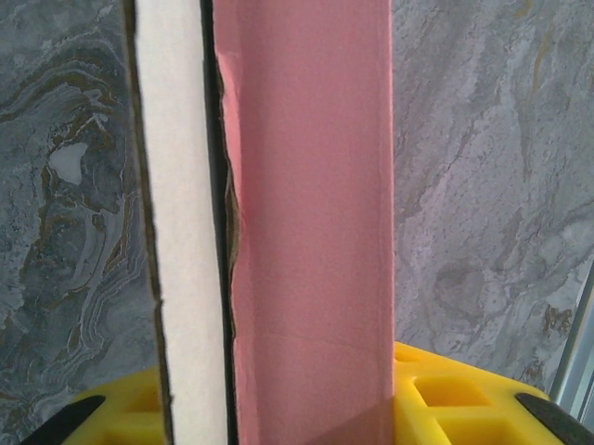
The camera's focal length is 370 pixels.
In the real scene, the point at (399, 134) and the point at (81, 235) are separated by 6.9 inches, point to point.
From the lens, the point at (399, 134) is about 7.6 inches away.
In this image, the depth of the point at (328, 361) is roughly 2.3 inches.
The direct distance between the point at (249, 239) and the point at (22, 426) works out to 9.2 inches.
